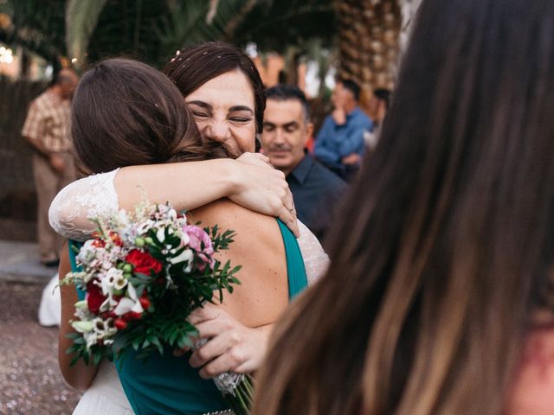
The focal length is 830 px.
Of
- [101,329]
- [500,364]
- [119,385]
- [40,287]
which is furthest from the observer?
[40,287]

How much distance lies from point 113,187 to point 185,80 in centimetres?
68

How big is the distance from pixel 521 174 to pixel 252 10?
33.3 feet

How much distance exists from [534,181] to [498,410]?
0.26 meters

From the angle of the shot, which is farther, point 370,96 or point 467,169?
point 370,96

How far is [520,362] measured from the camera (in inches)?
37.6

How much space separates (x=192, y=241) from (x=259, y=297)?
10.3 inches

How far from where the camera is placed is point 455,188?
3.11 ft

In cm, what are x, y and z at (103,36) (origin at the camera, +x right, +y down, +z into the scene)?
(-218, -215, 1039)

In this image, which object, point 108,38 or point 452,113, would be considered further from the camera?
point 108,38

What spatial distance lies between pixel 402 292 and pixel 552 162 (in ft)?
0.73

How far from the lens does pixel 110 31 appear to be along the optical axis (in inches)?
416

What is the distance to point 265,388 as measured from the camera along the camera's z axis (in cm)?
106

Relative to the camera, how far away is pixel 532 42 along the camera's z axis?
0.94m

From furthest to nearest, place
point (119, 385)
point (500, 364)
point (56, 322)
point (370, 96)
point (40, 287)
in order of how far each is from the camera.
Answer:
point (370, 96) → point (40, 287) → point (56, 322) → point (119, 385) → point (500, 364)

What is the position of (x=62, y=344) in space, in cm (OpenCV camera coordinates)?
(-55, 35, 212)

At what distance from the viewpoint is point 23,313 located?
7.89 meters

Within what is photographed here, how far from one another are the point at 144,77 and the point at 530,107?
1222 millimetres

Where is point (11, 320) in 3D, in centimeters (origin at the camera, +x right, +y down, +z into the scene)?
(-244, 104, 760)

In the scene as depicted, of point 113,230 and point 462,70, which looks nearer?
point 462,70

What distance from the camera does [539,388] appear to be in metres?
0.95

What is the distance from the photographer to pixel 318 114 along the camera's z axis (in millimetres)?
12422

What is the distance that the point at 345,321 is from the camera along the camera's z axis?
3.29 ft
